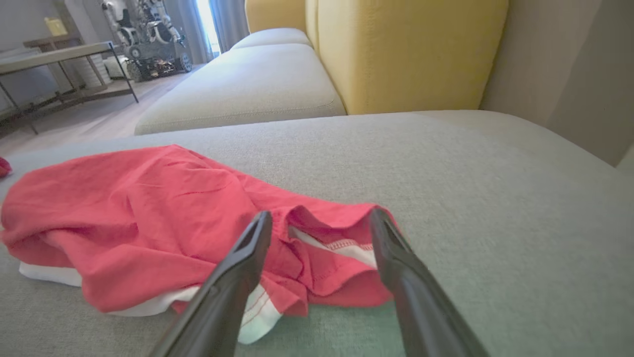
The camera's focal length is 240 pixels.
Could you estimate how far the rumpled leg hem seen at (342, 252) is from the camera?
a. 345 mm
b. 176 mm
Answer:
b
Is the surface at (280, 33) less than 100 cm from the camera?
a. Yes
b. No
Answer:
b
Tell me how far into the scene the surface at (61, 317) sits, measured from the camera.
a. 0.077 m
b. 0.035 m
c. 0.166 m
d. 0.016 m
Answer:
c
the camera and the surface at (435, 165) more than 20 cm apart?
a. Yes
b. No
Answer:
a
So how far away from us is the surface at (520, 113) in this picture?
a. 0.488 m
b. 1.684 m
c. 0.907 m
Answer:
a
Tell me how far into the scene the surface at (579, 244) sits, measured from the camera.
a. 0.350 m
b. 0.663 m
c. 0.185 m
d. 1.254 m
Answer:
c
